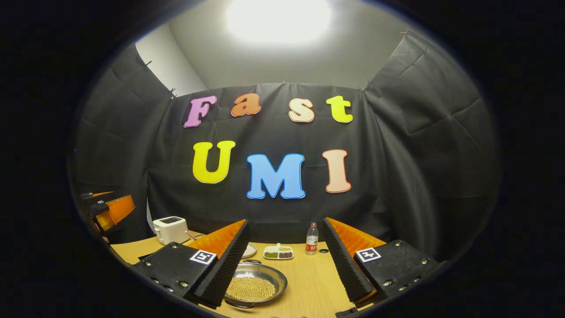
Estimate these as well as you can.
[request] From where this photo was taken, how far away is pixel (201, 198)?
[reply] It's 83.1 cm away.
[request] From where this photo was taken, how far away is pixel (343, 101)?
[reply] It's 100.0 cm away.
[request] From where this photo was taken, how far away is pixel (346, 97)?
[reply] It's 100.9 cm away.
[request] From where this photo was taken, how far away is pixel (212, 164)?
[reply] It's 88.8 cm away.
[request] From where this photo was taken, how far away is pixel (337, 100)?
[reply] It's 100.5 cm away.
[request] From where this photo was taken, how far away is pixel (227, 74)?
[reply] It's 241.6 cm away.
